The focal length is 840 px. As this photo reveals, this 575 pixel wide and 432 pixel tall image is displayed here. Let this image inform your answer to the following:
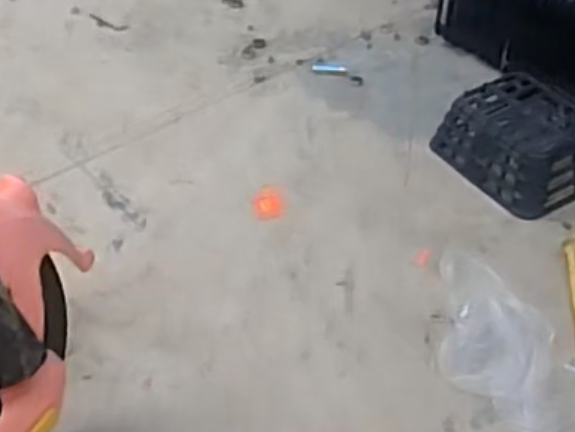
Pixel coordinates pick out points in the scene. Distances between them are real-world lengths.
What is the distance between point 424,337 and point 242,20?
1.17m

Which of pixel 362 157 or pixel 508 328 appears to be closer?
pixel 508 328

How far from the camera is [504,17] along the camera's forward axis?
1851 mm

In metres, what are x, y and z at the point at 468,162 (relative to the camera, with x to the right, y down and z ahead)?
(0.355, -0.105, 1.633)

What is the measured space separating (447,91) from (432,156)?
0.822 ft

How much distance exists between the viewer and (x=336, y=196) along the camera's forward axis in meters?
1.59

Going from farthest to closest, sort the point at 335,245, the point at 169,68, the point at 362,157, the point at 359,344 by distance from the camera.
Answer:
the point at 169,68 → the point at 362,157 → the point at 335,245 → the point at 359,344

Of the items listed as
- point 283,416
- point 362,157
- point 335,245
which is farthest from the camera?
point 362,157

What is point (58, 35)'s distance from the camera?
2.14 metres

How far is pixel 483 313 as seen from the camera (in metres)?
1.33

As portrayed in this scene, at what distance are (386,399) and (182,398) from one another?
0.983 ft

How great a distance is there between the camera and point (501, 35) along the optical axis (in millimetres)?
1876

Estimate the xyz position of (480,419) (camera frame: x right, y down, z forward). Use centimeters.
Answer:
(28.0, 29.5, 118.7)

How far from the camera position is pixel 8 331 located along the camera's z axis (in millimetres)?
780

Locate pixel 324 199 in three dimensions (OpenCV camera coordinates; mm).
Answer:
(71, -31, 1586)

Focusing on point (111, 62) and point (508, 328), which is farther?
point (111, 62)

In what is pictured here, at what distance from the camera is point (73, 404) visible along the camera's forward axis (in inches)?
49.15

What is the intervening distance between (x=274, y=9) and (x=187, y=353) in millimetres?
1205

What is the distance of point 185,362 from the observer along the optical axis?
128.4cm

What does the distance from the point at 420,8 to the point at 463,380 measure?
1.24m

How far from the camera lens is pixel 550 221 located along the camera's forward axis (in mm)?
1503

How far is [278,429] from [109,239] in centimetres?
54.0

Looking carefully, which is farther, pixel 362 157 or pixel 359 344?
pixel 362 157
